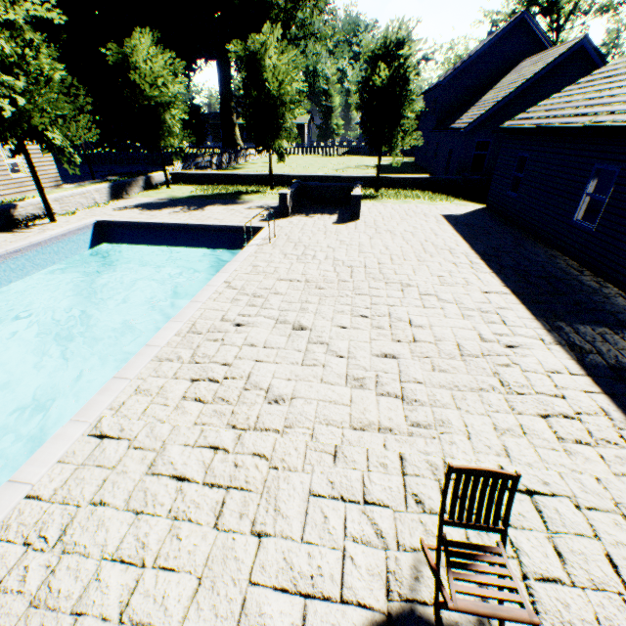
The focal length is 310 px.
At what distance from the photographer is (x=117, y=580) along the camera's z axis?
2689 mm

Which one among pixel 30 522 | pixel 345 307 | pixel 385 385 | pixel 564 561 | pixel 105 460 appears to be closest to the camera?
pixel 564 561

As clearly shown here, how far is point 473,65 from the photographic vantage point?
26.0 meters

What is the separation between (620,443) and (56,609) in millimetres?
6079

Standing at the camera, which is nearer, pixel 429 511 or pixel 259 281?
pixel 429 511

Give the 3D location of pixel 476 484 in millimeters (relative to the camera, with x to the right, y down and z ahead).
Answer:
(1272, 1333, 2430)

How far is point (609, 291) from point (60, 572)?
1086cm

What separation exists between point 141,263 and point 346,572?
14.7m

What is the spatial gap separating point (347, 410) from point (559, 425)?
2.77m

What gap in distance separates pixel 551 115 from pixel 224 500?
49.6ft

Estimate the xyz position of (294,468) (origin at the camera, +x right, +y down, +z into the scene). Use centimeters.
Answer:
(-21, 178, 359)

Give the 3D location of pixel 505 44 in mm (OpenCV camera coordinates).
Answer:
(15457, -21593, 25172)

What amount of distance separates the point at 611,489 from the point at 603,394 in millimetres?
1741

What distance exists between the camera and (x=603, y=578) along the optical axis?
2.71m

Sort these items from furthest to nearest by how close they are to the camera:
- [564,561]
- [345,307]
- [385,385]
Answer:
[345,307] → [385,385] → [564,561]

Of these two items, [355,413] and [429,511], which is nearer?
[429,511]

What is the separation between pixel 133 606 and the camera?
2.54m

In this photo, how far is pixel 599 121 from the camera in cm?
841

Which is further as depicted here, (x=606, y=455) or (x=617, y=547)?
(x=606, y=455)

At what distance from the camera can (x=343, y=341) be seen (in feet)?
18.8

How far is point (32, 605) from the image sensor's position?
2545mm

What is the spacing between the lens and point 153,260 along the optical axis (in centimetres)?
1398

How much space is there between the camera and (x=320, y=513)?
3.17 m
